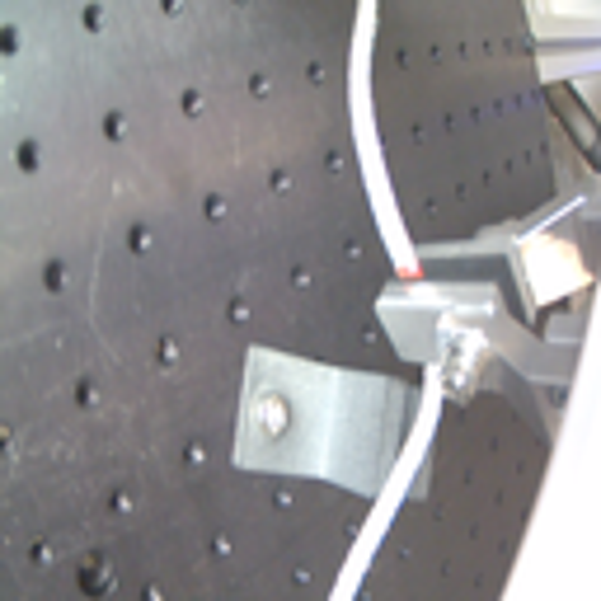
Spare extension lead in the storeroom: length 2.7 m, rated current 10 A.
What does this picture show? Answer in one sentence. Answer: A white cable passes through a grey clamp-like fixture over a dark perforated board, with a bent metal bracket fastened to the board nearby.
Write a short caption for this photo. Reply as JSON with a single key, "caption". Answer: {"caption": "A white cable held by a grey clamp above a dark board full of holes"}
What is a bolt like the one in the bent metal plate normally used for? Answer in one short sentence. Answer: It is used to fasten parts together.
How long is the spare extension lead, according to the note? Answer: 2.7 m
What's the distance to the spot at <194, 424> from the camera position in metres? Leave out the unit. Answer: 0.140
